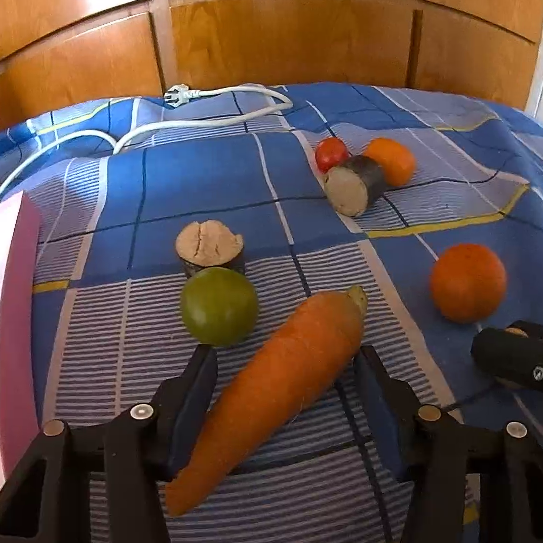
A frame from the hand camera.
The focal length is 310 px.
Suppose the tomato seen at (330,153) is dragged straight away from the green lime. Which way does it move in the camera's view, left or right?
right

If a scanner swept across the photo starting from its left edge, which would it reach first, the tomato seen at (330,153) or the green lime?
the green lime

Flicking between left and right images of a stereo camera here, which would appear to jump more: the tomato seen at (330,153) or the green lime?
the green lime

